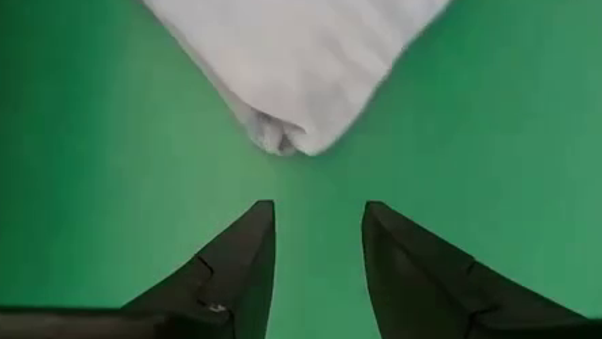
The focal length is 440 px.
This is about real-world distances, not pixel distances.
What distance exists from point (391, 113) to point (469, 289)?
0.29m

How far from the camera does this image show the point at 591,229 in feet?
1.14

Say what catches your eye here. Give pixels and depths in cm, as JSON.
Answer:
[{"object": "jeans", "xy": [289, 132], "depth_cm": 32.4}]

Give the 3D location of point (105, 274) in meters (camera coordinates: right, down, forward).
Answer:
(-0.160, 0.085, 0.349)

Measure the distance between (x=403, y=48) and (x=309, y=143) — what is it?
0.10 metres

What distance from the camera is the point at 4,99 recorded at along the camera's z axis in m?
0.35

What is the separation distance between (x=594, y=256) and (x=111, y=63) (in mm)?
407

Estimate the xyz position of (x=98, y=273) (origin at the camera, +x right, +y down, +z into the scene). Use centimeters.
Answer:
(-16.5, 8.5, 34.9)

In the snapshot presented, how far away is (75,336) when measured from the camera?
0.04m

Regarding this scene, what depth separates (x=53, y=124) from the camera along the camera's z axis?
0.35m

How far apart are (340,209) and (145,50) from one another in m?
0.20

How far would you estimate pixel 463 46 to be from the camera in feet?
1.15

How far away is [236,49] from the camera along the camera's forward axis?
0.32m

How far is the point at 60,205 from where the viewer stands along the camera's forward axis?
35.0cm

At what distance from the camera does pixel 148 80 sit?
34.9cm

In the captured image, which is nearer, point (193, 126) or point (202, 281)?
point (202, 281)

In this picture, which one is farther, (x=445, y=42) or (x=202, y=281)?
(x=445, y=42)

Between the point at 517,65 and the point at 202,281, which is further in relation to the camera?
the point at 517,65
